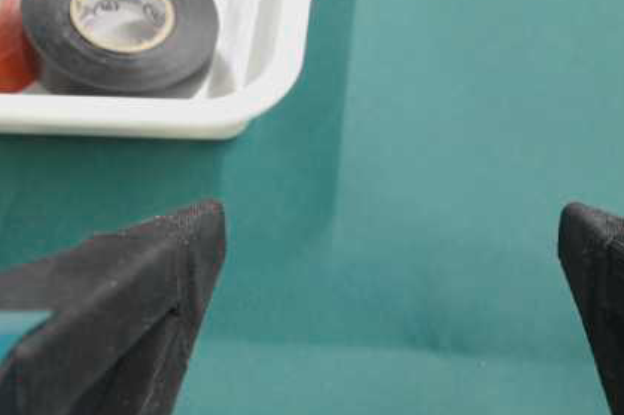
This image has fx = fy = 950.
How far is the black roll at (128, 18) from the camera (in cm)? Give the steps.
Real span ≈ 7.0 cm
Edges: (22, 15), (217, 21)
Span in pixels = √((217 − 22)² + (21 − 15)²) = 195 px
Distance from the camera = focal length × real span ÷ span in pixels = 950 × 7.0 ÷ 195 = 34.1 cm
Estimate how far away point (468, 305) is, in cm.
31.0
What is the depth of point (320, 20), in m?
0.39
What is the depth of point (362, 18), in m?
0.39
